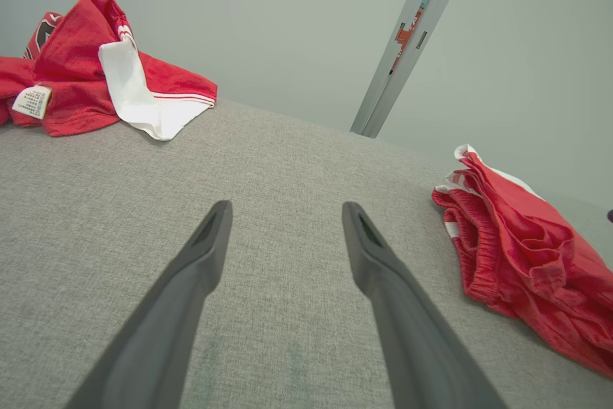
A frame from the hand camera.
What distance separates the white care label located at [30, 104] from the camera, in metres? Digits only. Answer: 0.233
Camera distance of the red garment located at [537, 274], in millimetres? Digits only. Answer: 178
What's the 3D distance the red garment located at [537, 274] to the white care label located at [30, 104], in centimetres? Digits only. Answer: 41.5
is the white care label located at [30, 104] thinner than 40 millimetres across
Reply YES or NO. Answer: YES
